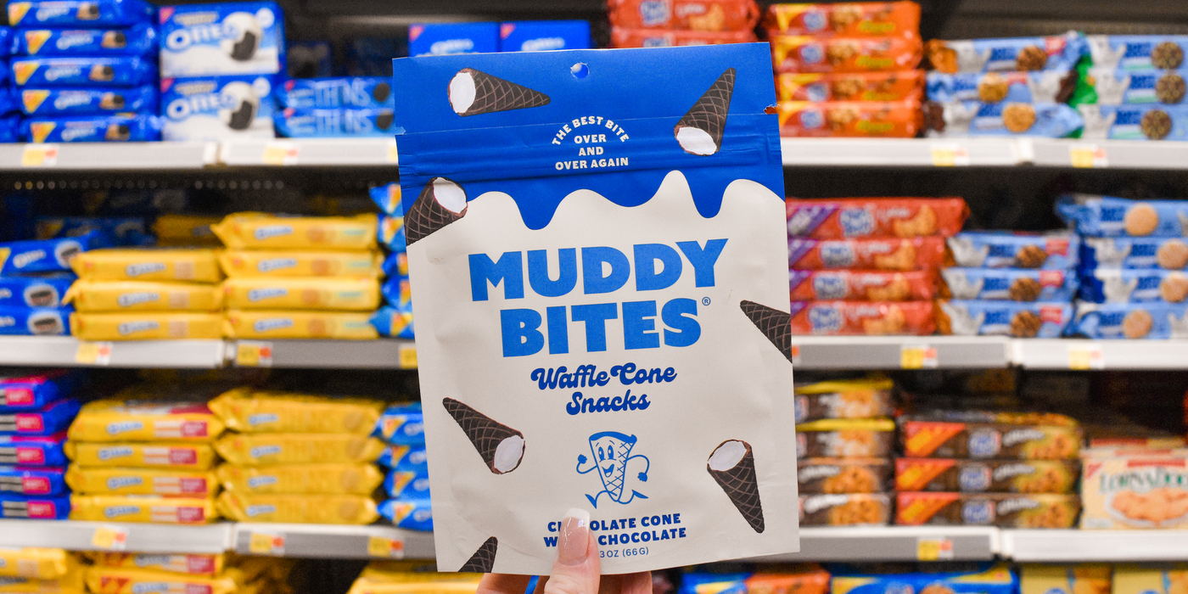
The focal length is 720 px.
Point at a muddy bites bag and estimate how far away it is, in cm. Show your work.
Pixel: (602, 305)
Edge pixels: (569, 51), (633, 568)
Size in pixels = √((633 - 569)² + (568 - 51)²) = 521 px
Real size ≈ 24.4 cm
Distance from the camera = focal length × real size / size in pixels = 720 × 24.4 / 521 = 33.7 cm
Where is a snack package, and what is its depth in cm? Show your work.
Pixel: (985, 474)
Edge pixels: (894, 474), (1078, 474)
Size in pixels = 1078 - 894 = 184 px
Real size ≈ 16.3 cm
Distance from the camera = focal length × real size / size in pixels = 720 × 16.3 / 184 = 63.8 cm
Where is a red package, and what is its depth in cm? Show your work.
Pixel: (875, 217)
Edge pixels: (789, 217), (967, 215)
Size in pixels = √((967 - 789)² + (217 - 215)²) = 178 px
Real size ≈ 15.6 cm
Distance from the camera = focal length × real size / size in pixels = 720 × 15.6 / 178 = 63.1 cm
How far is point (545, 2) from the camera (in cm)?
71.3
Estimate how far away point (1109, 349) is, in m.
0.618
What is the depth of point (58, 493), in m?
0.666
